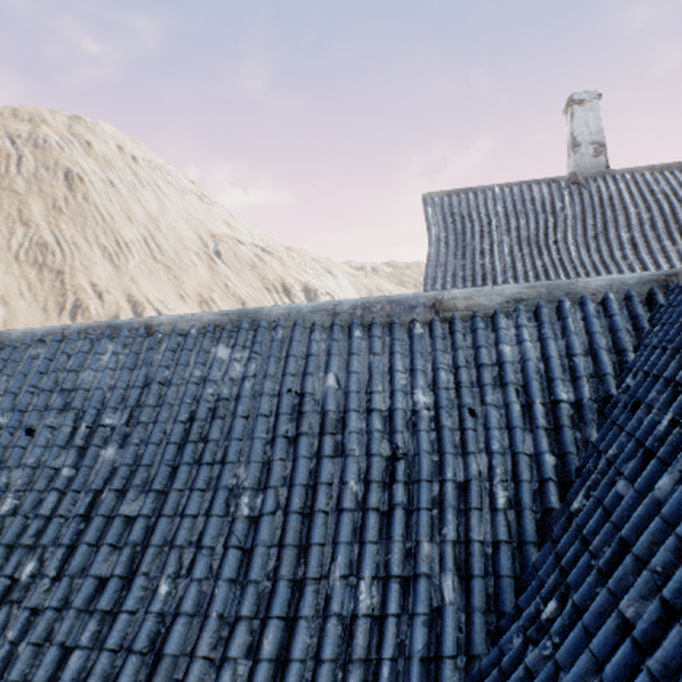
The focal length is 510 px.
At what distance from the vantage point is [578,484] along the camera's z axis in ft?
10.7

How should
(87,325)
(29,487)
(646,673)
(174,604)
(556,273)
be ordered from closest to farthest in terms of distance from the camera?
(646,673), (174,604), (29,487), (87,325), (556,273)

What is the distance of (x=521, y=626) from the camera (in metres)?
2.86

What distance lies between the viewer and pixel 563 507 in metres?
3.31

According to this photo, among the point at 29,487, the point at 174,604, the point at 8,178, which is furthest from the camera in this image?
the point at 8,178

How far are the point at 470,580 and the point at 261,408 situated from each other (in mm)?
2103

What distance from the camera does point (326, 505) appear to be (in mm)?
3798

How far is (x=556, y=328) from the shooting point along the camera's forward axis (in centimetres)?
418

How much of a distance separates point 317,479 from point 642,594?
2364 mm

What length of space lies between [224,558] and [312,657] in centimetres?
93

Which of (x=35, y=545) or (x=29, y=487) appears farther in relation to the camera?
(x=29, y=487)

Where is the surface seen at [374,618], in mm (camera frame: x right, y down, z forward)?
(229, 1746, 3326)

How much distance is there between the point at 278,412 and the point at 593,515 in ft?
8.15

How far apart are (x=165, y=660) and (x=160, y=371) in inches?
93.3

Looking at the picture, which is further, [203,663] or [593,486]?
[203,663]

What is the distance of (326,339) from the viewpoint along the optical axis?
15.6ft

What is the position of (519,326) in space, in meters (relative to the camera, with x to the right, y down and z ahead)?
(1.54, -0.13, 4.25)

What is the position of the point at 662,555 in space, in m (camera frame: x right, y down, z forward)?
(1.30, 0.86, 2.00)

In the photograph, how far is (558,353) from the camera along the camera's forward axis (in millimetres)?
4020

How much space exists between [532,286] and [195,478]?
3.25m

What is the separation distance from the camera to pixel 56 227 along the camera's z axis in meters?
65.8

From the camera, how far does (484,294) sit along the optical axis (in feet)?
14.7

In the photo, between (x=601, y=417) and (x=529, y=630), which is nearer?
(x=529, y=630)
